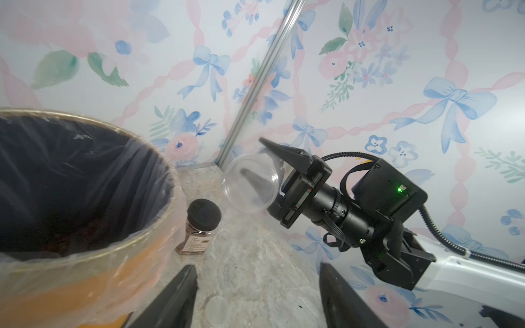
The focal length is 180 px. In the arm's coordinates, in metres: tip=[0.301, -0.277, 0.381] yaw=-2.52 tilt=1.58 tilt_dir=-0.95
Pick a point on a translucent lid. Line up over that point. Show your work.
Translucent lid: at (217, 309)
Going straight down, the gripper lands: below the picture
Gap right in the picture ≈ 0.098 m
Gap up in the picture ≈ 0.177 m
Picture right, in the arm's axes = (cos(yaw), sin(yaw)) = (cos(-2.52), sin(-2.52)) = (-0.813, -0.582)
Picture up, in the arm's axes = (-sin(yaw), cos(yaw)) = (0.582, -0.813)
Move = gap right × picture right + gap up × picture up = 0.098 × (-0.813, -0.582) + 0.177 × (0.582, -0.813) = (0.023, -0.201) m
New position = tip + move = (0.301, -0.277) + (0.023, -0.201) = (0.324, -0.478) m
Length of the move = √(0.023² + (-0.201)²) = 0.202 m
Lined up already (within 0.02 m)? 0.202 ≥ 0.02, so no
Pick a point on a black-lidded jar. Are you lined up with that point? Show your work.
Black-lidded jar: at (200, 226)
Going straight down, the gripper lands: below the picture
Gap right in the picture ≈ -0.010 m
Gap up in the picture ≈ 0.262 m
Picture right, in the arm's axes = (cos(yaw), sin(yaw)) = (cos(-2.52), sin(-2.52)) = (-0.813, -0.582)
Picture up, in the arm's axes = (-sin(yaw), cos(yaw)) = (0.582, -0.813)
Move = gap right × picture right + gap up × picture up = -0.010 × (-0.813, -0.582) + 0.262 × (0.582, -0.813) = (0.161, -0.207) m
New position = tip + move = (0.301, -0.277) + (0.161, -0.207) = (0.462, -0.484) m
Length of the move = √(0.161² + (-0.207)²) = 0.262 m
Lined up (within 0.02 m)? 0.262 ≥ 0.02, so no
